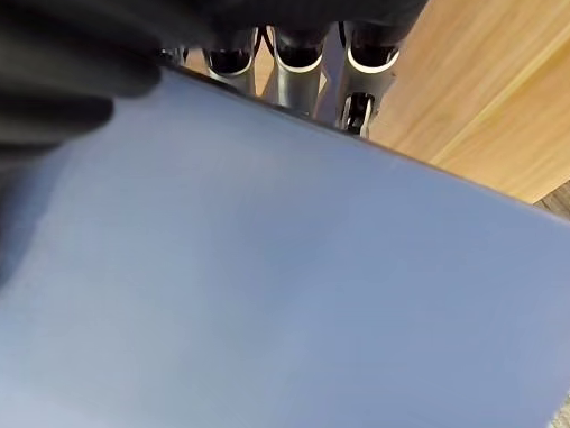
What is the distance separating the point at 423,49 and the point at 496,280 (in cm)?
41.7

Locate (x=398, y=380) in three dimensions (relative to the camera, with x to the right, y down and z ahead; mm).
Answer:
(29, 42, 88)

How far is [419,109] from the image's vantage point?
436 mm

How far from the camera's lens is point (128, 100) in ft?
0.220

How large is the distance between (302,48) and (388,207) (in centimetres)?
5.2

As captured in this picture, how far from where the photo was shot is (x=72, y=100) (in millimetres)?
50

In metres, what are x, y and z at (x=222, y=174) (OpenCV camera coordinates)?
(-0.014, -0.008, 0.073)

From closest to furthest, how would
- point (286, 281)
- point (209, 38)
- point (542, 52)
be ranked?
1. point (209, 38)
2. point (286, 281)
3. point (542, 52)

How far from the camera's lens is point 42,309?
0.283 ft

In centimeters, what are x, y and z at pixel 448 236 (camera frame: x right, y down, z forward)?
(3.6, 0.5, 8.0)

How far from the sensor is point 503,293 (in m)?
0.084

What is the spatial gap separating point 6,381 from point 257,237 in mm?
84

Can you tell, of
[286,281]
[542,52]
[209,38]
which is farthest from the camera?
[542,52]

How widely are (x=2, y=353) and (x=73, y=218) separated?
48 mm

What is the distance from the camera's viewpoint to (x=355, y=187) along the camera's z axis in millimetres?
73

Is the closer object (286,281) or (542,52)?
(286,281)

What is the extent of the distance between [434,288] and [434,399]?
0.032m

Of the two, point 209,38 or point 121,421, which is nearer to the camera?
point 209,38

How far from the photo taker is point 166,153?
7.3 centimetres

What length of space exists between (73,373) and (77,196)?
0.175ft

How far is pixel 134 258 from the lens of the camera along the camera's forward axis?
0.086 m

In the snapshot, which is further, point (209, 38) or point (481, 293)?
point (481, 293)

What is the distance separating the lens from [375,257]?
7.9cm
